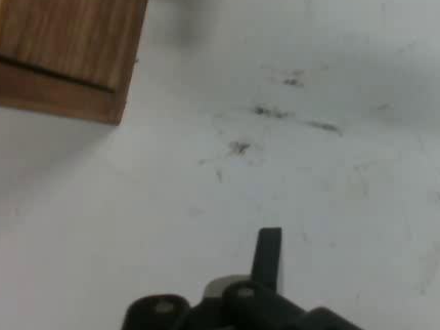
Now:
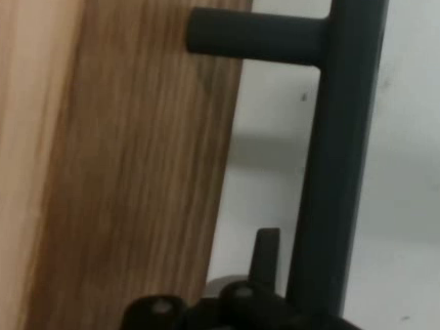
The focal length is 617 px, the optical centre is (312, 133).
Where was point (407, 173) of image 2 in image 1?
out of view
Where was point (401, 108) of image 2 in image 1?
out of view
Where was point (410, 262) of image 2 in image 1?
out of view
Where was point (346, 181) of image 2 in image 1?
out of view
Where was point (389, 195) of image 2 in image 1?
out of view
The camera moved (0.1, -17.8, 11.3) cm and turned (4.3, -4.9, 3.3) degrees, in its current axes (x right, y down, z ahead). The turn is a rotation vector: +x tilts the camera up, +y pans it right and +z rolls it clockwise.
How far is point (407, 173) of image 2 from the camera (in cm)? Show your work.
Same point in image 1: out of view, so can't triangulate
Depth ≈ 23.2 cm
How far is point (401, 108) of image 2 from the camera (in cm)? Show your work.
Same point in image 1: out of view, so can't triangulate
Depth ≈ 23.6 cm
